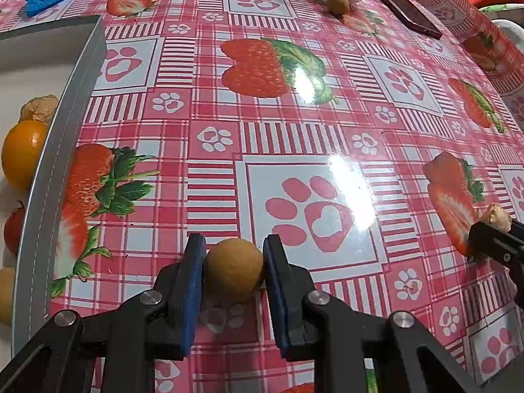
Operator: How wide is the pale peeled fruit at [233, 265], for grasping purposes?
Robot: 2 cm
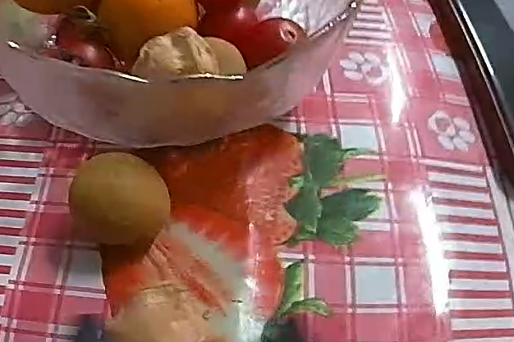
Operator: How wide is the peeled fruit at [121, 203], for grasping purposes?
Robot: 3 cm
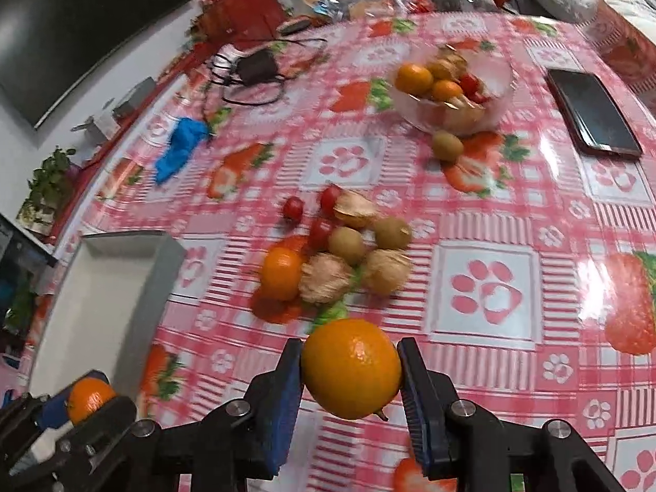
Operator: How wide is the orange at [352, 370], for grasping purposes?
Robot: 3 cm
